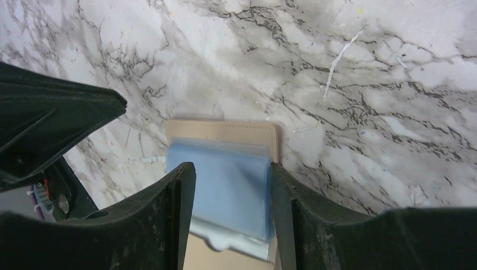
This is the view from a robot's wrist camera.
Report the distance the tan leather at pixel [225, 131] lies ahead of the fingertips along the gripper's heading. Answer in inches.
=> Approximately 1.6in
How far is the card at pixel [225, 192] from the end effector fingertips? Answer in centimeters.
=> Approximately 3.6cm
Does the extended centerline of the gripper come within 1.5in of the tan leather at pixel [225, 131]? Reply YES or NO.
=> YES
